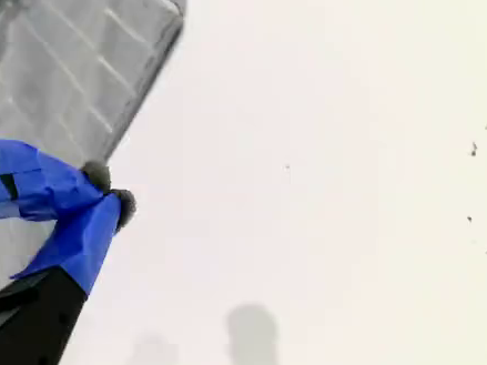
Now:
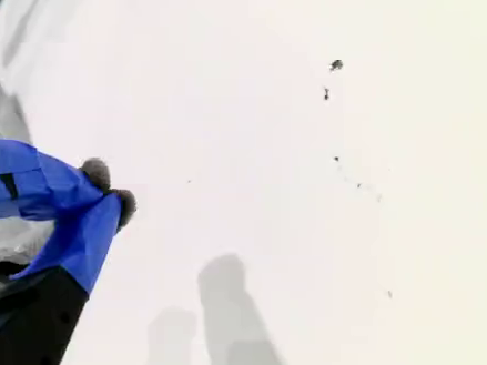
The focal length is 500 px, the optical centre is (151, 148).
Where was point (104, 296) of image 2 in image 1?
[172, 226]
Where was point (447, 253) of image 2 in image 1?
out of view
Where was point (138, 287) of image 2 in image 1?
[214, 233]
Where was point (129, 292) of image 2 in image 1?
[202, 233]
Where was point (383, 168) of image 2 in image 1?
out of view
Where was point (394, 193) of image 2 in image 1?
out of view
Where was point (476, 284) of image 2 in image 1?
out of view
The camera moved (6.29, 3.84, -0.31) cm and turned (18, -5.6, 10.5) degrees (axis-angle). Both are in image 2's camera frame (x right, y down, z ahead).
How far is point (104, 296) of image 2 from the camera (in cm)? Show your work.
Same point in image 1: (172, 226)
Lens distortion: small
Without the rotation = (172, 226) rotated by (-18, 5.6, -10.5) degrees = (258, 391)
Parallax in x = 258 - 104 = 154 px
Pixels from centre = 258 - 151 = 107 px
Depth = (focal length * move right - pixels from centre * move ahead) / parallax = (500 * 6.29 - 107 * (-0.31)) / 154 = (3145 - (-33.17)) / 154 = 3178.17 / 154 = 20.6 cm
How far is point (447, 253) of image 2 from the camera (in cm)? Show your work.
Same point in image 1: out of view, so can't triangulate
Estimated depth ≈ 10.2 cm
